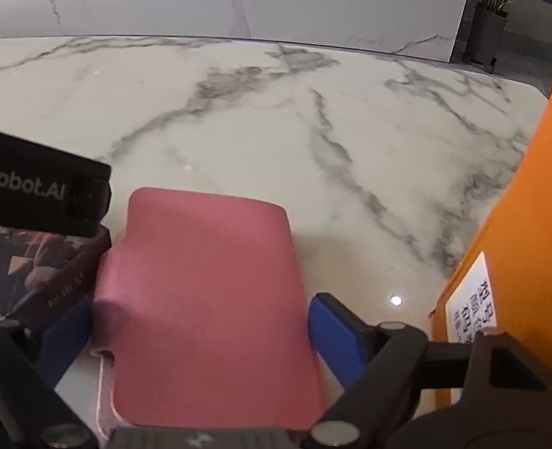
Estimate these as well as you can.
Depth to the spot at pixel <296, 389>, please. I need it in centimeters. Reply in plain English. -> Seen from the camera, the spot at pixel <296, 389> lies at a depth of 12.0cm.
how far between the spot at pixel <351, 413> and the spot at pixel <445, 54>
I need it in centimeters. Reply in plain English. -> A string stretched from the spot at pixel <351, 413> to the spot at pixel <445, 54> would measure 160.0cm.
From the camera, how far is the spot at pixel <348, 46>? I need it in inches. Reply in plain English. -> The z-distance from the camera to the spot at pixel <348, 46> is 54.4in.
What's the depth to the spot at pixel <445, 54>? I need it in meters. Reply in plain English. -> The camera is separated from the spot at pixel <445, 54> by 1.433m.
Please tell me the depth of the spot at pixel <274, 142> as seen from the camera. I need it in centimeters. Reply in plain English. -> From the lens, the spot at pixel <274, 142> is about 26.4cm away.
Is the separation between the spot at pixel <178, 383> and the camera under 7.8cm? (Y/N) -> N
